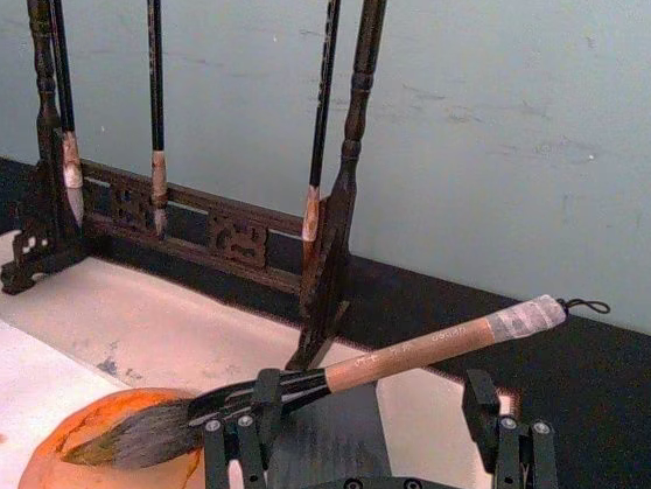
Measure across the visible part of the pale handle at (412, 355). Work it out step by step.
True size ≈ 11.3 cm
Opposite edges: (328, 383), (561, 307)
Size in the image = sqrt((561 - 328)^2 + (383 - 307)^2) = 245 px
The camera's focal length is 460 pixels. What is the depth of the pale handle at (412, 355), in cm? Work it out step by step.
Distance from the camera = focal length * true size / size in the image = 460 * 11.3 / 245 = 21.2 cm
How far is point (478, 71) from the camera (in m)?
0.406
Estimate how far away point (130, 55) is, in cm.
52.2
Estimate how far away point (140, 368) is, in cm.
31.8
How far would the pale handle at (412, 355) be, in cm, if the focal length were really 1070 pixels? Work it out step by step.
Distance from the camera = focal length * true size / size in the image = 1070 * 11.3 / 245 = 49.4 cm
